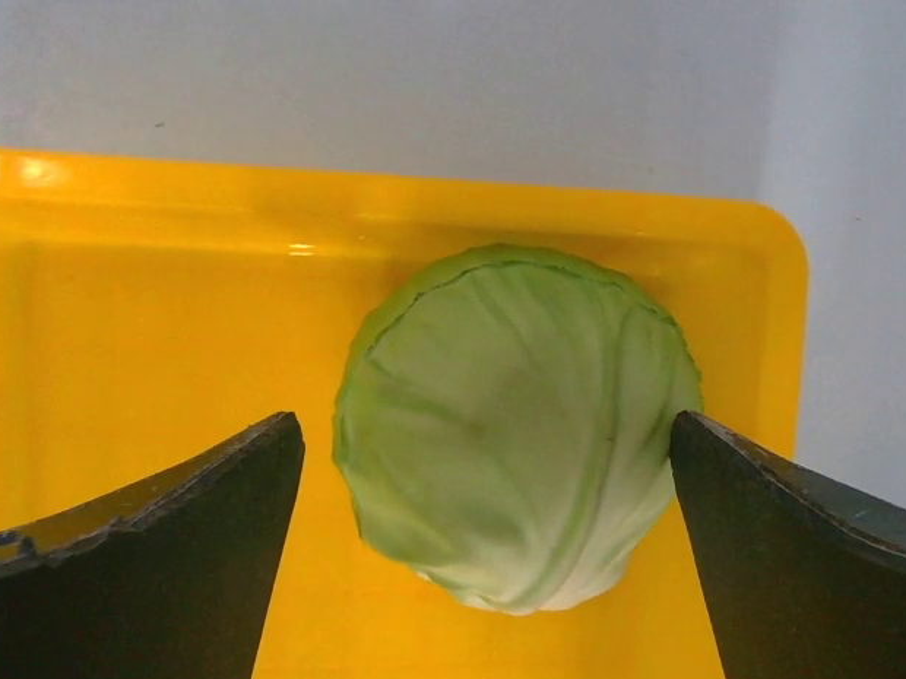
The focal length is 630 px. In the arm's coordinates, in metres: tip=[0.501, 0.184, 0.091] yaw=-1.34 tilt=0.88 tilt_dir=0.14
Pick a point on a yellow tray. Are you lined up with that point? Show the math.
Yellow tray: at (84, 292)
Going straight down, the gripper lands at: (485, 425)
Offset right in the picture ~ -0.123 m
Offset up in the picture ~ 0.036 m
Picture right, in the arm's axes = (cos(yaw), sin(yaw)) = (cos(-1.34), sin(-1.34)) = (0.229, -0.973)
Picture up, in the arm's axes = (-sin(yaw), cos(yaw)) = (0.973, 0.229)
Move = offset right * picture right + offset up * picture up = -0.123 * (0.229, -0.973) + 0.036 * (0.973, 0.229) = (0.007, 0.128) m
Goal = tip + move = (0.501, 0.184) + (0.007, 0.128) = (0.508, 0.312) m
Length of the move = sqrt(0.007**2 + 0.128**2) = 0.128 m
Lined up (within 0.02 m)? 0.128 >= 0.02, so no
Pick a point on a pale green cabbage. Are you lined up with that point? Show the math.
Pale green cabbage: at (515, 424)
Going straight down, the gripper lands at: (485, 425)
Offset right in the picture ~ 0.005 m
Offset up in the picture ~ 0.002 m
Picture right, in the arm's axes = (cos(yaw), sin(yaw)) = (cos(-1.34), sin(-1.34)) = (0.229, -0.973)
Picture up, in the arm's axes = (-sin(yaw), cos(yaw)) = (0.973, 0.229)
Move = offset right * picture right + offset up * picture up = 0.005 * (0.229, -0.973) + 0.002 * (0.973, 0.229) = (0.003, -0.004) m
Goal = tip + move = (0.501, 0.184) + (0.003, -0.004) = (0.504, 0.180) m
Length of the move = sqrt(0.003**2 + (-0.004)**2) = 0.005 m
Lined up (within 0.02 m)? 0.005 < 0.02, so yes
